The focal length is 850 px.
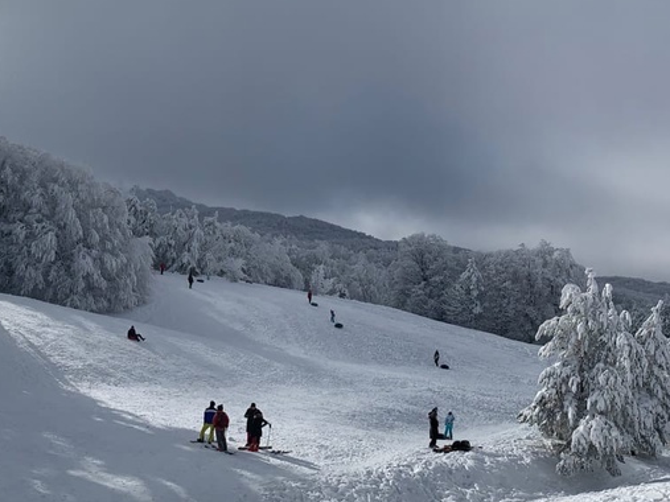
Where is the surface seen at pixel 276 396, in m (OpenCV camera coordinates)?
(-2.35, 6.08, 34.49)

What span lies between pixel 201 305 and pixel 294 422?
96.0ft

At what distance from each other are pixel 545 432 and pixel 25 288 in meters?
41.3

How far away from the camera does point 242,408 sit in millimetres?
31515

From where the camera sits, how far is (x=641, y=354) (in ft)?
94.1

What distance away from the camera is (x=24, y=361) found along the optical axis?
110ft

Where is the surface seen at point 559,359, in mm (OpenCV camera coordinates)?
(7660, 3758, 28311)

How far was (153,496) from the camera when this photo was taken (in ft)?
65.2

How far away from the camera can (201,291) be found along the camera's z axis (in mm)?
63038

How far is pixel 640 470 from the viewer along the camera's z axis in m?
28.1

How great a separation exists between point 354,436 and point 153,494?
32.0 ft

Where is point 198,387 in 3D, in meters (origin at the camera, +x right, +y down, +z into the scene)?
(-5.65, 5.80, 35.22)

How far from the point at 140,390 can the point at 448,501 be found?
49.1 feet

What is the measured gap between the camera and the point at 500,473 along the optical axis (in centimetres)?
2520

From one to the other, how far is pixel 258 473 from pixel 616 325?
1339cm

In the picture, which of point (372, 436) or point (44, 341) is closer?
point (372, 436)

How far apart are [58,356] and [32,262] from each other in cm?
2415

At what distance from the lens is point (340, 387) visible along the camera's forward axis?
37595mm

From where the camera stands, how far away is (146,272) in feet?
193
